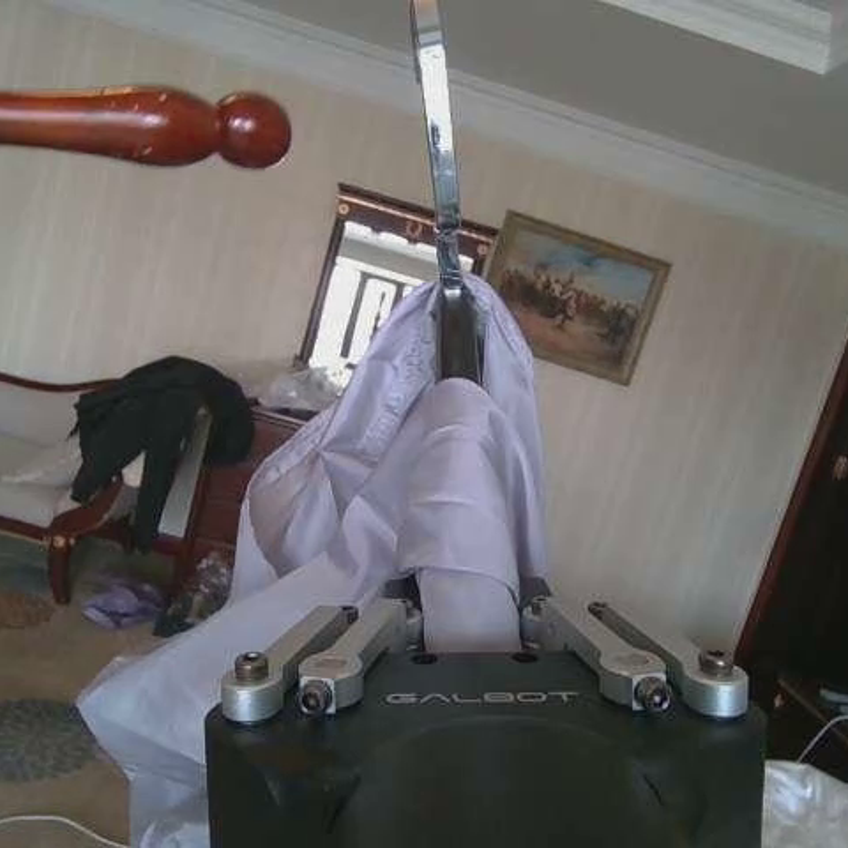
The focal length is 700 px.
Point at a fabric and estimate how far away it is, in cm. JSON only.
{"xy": [140, 414], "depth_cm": 250.7}
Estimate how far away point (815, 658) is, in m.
3.375
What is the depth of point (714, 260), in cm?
330.5
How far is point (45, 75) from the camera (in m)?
3.065
